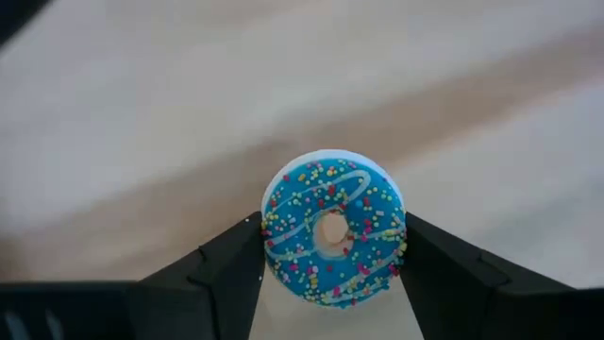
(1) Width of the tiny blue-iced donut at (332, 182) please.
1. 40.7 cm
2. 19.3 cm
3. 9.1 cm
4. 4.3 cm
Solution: 4.
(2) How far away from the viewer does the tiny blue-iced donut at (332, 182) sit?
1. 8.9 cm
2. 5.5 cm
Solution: 1.
